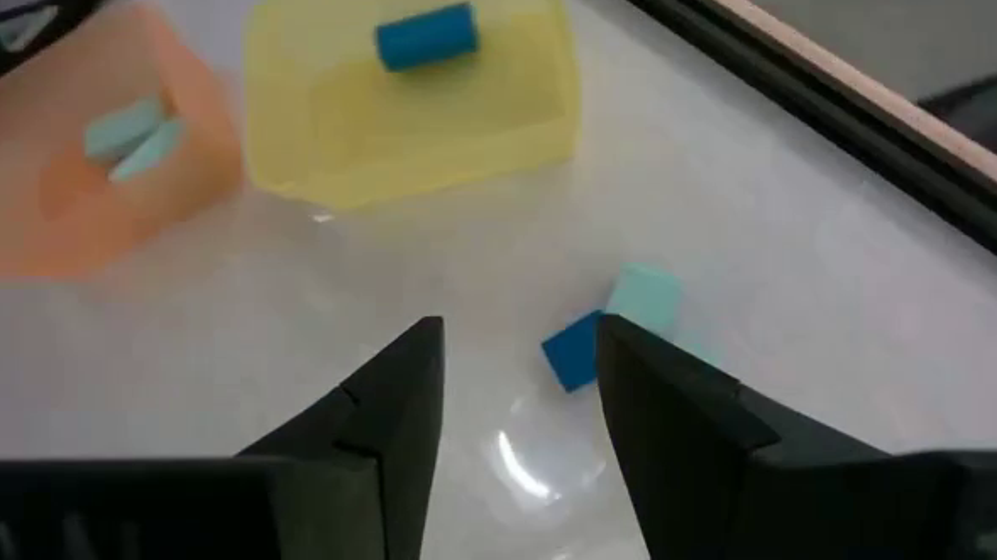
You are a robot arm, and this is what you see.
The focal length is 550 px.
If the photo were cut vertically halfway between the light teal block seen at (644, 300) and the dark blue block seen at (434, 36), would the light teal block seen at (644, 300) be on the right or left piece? right
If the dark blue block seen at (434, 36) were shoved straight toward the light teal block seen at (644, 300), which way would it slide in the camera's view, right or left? right
